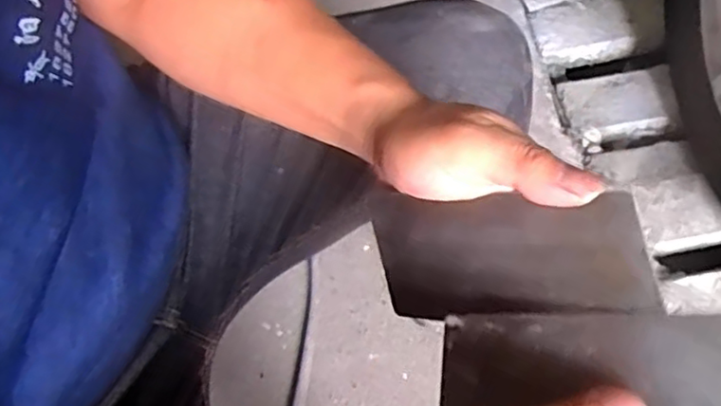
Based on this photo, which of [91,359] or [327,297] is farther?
[327,297]

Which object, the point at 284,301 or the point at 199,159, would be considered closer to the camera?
the point at 199,159

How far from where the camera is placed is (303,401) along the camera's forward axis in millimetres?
825

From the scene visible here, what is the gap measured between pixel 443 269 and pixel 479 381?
0.189 ft

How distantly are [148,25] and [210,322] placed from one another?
219mm

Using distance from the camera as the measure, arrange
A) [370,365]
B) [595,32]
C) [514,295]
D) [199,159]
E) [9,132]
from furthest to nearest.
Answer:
[595,32], [370,365], [199,159], [514,295], [9,132]

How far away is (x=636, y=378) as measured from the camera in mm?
272

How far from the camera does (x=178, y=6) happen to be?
0.380 meters

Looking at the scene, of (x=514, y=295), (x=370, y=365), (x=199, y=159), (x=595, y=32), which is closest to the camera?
(x=514, y=295)

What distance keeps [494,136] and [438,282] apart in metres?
0.087

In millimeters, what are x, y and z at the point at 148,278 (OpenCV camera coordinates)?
(-125, 44, 385)

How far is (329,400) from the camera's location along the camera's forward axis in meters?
0.846

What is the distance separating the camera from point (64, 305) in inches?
13.16

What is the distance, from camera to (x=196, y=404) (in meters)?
0.459

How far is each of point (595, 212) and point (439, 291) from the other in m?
0.092

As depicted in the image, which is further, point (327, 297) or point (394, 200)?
point (327, 297)

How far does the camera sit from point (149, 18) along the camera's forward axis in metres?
0.388

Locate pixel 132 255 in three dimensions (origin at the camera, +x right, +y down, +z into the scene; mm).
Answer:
(-129, 30, 369)

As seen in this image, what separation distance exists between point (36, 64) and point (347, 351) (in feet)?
2.155

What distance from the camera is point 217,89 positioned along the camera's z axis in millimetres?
395

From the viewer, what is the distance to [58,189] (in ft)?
0.971

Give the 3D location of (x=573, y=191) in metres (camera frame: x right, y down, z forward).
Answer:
(0.086, -0.005, 0.265)

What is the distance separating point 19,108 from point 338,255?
0.680 m
